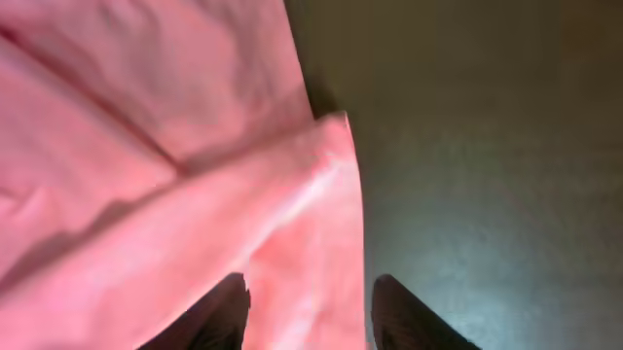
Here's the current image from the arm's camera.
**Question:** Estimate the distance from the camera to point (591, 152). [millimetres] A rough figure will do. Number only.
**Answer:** 147

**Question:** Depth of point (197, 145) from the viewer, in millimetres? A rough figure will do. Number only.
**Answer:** 160

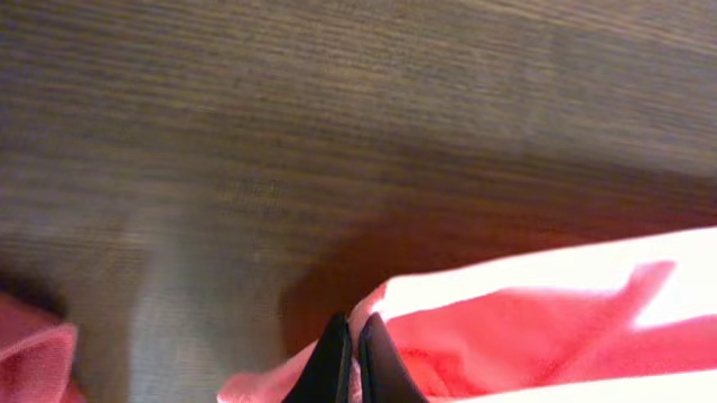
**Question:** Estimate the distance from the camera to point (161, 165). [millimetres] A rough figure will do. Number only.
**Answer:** 121

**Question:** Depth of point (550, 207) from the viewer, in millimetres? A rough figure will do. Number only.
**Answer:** 150

